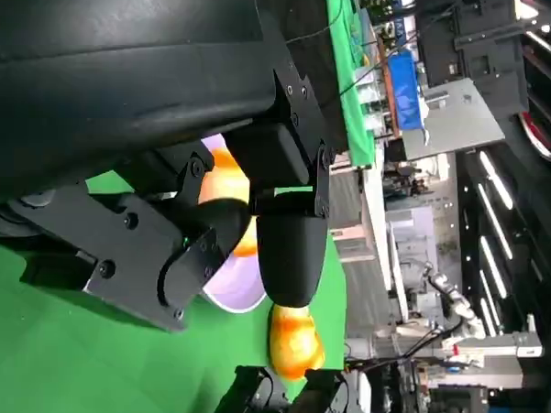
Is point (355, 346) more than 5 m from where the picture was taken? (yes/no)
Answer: no
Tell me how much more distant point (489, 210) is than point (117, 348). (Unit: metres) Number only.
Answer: 4.55
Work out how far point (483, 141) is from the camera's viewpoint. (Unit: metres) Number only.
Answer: 1.32
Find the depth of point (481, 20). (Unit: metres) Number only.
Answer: 2.09
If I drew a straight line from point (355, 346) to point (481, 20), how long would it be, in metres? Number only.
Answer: 2.29
